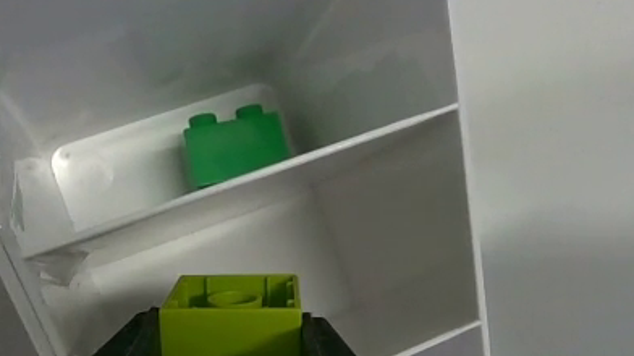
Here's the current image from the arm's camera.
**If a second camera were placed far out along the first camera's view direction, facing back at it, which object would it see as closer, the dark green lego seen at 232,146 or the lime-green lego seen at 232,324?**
The dark green lego.

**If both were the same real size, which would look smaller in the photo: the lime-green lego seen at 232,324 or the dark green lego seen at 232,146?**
The dark green lego.

